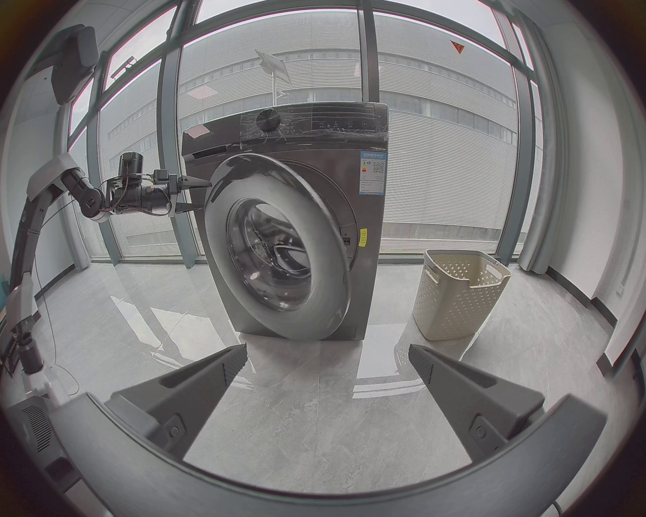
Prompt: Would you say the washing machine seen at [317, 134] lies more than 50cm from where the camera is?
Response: nope

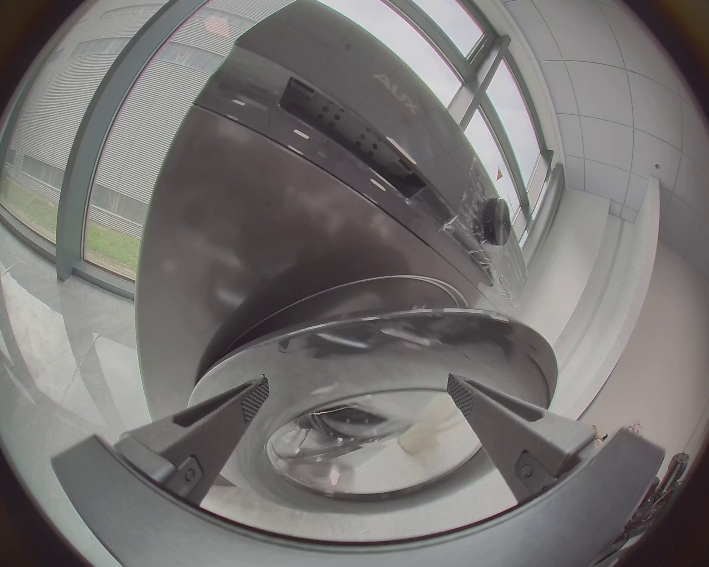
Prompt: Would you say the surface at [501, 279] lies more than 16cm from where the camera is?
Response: yep

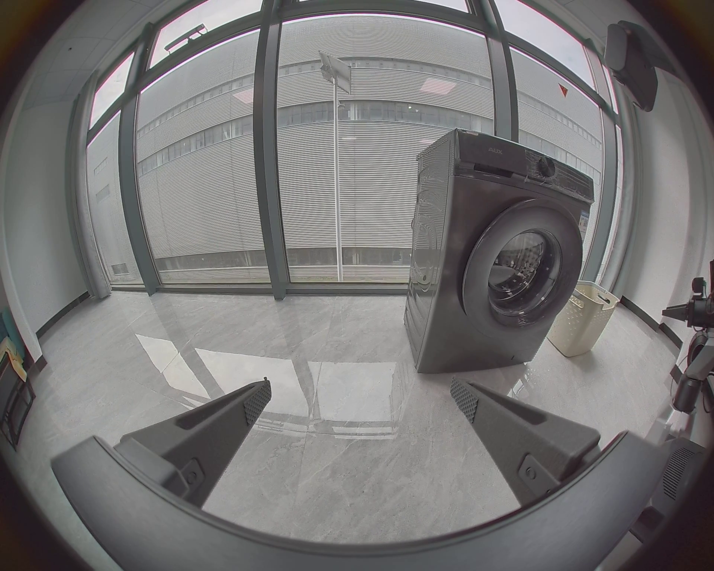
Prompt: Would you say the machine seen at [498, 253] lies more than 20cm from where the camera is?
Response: yep

